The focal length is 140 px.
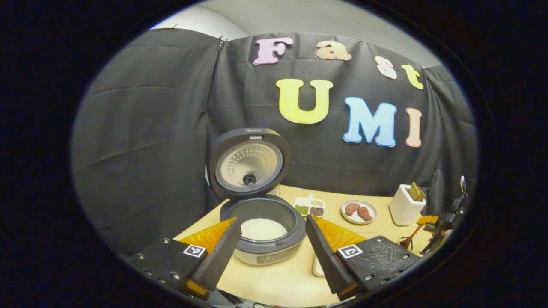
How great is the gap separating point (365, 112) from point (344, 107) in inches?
5.66

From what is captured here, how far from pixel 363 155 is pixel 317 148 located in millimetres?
314

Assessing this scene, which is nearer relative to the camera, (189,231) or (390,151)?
(189,231)

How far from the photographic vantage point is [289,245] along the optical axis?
0.869ft

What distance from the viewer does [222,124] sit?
2.877 ft

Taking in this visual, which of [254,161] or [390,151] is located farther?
[390,151]

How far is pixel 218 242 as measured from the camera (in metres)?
0.08

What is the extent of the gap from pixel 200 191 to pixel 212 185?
68.1 centimetres

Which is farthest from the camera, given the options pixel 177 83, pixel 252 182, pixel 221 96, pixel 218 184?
pixel 221 96

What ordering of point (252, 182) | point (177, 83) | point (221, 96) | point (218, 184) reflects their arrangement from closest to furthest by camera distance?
point (218, 184)
point (252, 182)
point (177, 83)
point (221, 96)

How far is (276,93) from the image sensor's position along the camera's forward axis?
0.76 m

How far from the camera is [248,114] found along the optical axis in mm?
833

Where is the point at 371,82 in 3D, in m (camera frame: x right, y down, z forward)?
(0.634, -0.561, 0.585)

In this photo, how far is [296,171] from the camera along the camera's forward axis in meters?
0.86

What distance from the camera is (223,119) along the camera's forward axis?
34.16 inches

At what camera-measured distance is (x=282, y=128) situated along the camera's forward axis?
0.81 m

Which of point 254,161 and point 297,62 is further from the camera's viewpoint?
point 297,62

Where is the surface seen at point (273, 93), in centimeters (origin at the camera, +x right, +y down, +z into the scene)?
(-0.7, -46.0, 76.6)

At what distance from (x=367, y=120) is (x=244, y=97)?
2.649 feet

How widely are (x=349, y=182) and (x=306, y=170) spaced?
311mm

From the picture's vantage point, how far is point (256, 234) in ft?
1.25

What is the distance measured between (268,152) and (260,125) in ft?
1.64

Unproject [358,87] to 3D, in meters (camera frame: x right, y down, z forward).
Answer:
(0.521, -0.497, 0.629)
